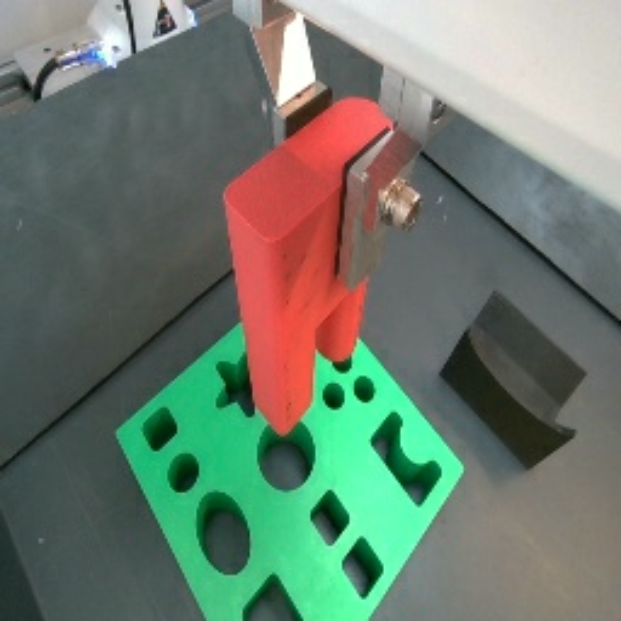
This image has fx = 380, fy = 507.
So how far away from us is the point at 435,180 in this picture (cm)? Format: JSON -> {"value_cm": 60.5}
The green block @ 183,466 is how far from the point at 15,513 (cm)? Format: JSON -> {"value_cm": 16.2}
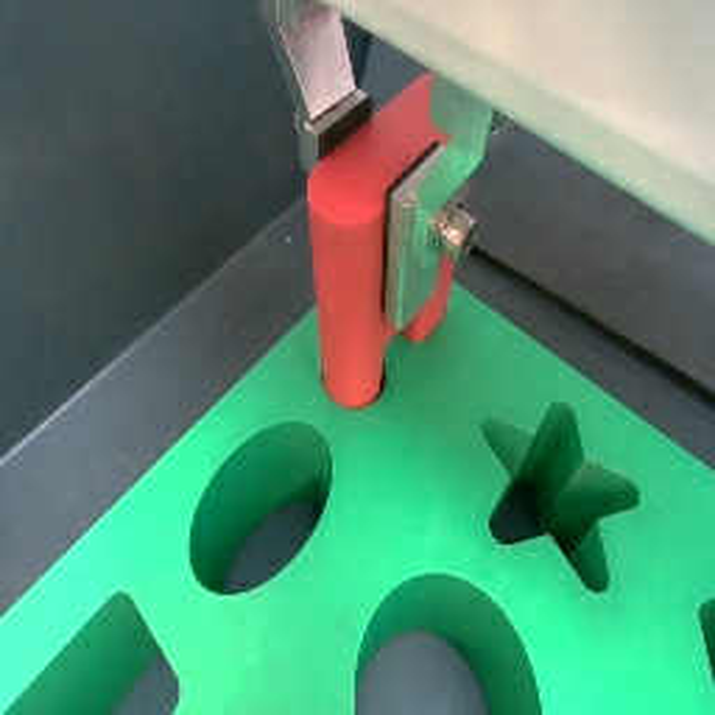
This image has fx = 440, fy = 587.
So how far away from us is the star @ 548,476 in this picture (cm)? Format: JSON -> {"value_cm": 19.1}
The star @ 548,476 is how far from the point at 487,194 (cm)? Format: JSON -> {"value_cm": 14.9}
